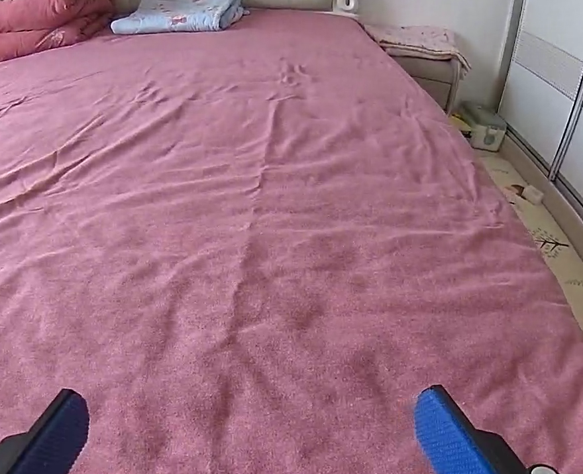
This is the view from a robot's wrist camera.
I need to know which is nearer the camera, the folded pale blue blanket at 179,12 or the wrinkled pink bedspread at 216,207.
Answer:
the wrinkled pink bedspread
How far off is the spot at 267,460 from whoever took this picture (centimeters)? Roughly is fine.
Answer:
about 23 centimeters
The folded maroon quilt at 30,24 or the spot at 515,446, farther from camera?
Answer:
the folded maroon quilt at 30,24
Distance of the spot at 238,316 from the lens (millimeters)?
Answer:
about 325 millimeters
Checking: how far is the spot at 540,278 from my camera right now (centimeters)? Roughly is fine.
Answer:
about 41 centimeters
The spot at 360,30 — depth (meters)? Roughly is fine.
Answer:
about 1.46 meters
